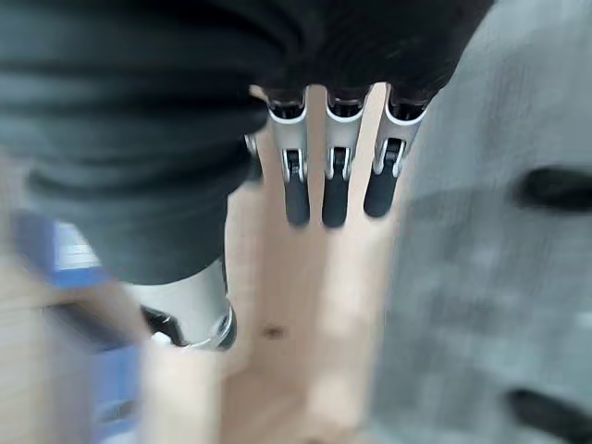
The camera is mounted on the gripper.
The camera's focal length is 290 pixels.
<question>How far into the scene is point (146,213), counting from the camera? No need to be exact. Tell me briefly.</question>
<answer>Approximately 74 mm.</answer>
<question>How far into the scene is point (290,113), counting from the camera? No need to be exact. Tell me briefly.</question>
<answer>Approximately 112 mm.</answer>
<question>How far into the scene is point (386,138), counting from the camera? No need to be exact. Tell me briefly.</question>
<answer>Approximately 119 mm.</answer>
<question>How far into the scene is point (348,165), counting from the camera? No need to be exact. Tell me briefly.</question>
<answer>Approximately 143 mm.</answer>
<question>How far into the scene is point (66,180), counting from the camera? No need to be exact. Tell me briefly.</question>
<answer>Approximately 62 mm.</answer>
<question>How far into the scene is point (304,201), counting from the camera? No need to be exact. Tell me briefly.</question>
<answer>Approximately 160 mm.</answer>
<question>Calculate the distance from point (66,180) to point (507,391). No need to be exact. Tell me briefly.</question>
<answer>Roughly 707 mm.</answer>
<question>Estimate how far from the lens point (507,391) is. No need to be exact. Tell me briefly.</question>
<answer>About 519 mm from the camera.</answer>
